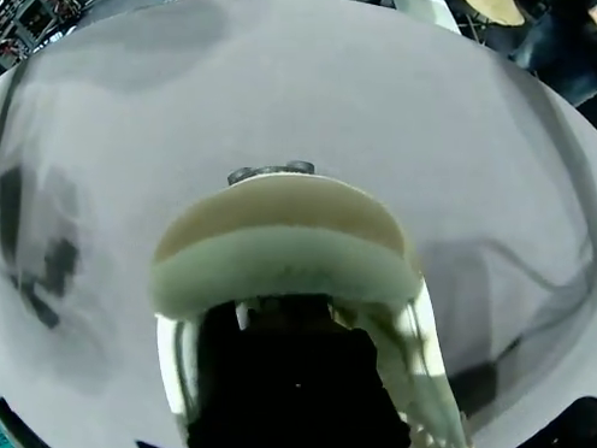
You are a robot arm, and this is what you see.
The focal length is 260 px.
What's the depth of point (176, 212) in this frame?
Options: 0.031 m | 0.068 m | 0.146 m | 0.015 m

0.146 m

What depth does the camera see point (259, 161) at?
Options: 0.153 m | 0.103 m

0.153 m

What distance is point (142, 186) from the camera at?
Options: 0.293 m | 0.038 m | 0.074 m | 0.148 m

0.148 m

depth of point (470, 314)
Options: 0.316 m | 0.145 m

0.145 m

What is the true 3D distance from point (142, 186) to point (176, 212)?
Options: 0.054 m | 0.034 m

0.034 m

Depth of point (177, 107) from the viewer?
Options: 0.157 m | 0.082 m | 0.568 m | 0.299 m

0.157 m

I'd like the distance from the camera to point (514, 110).
Options: 0.175 m | 0.091 m

0.175 m

